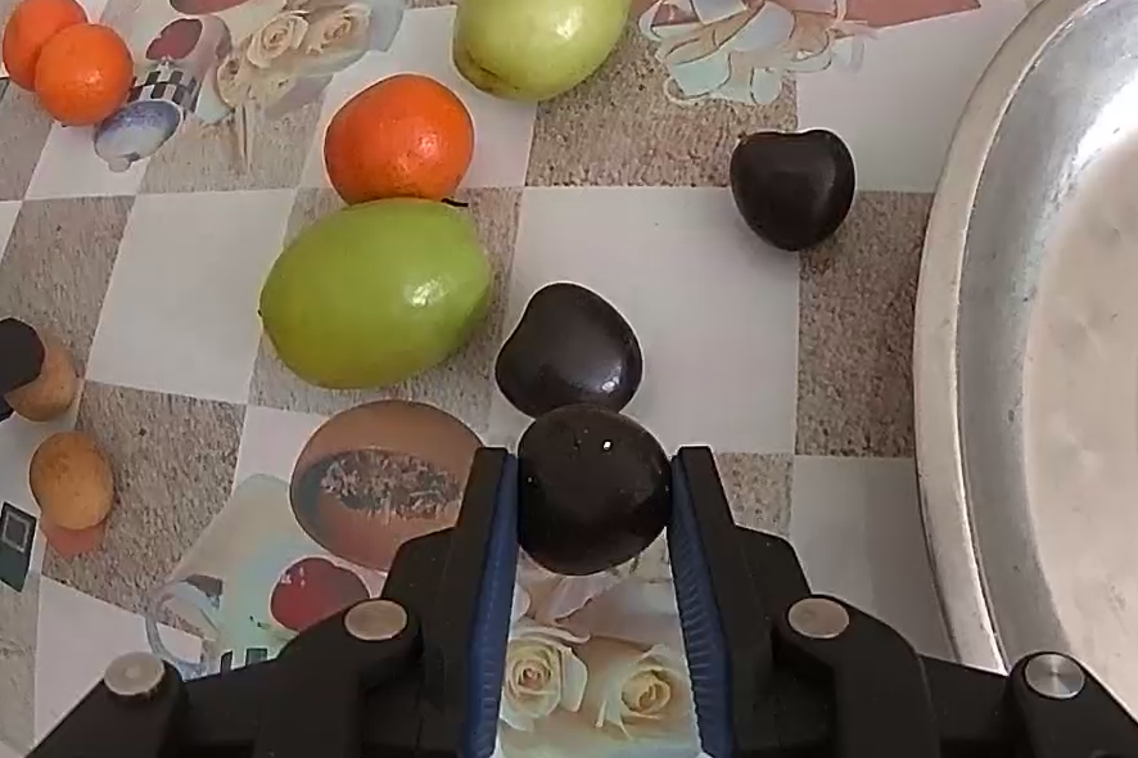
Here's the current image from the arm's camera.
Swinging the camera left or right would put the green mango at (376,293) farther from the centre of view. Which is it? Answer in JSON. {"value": "right"}
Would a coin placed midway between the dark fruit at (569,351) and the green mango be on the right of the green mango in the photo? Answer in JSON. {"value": "yes"}
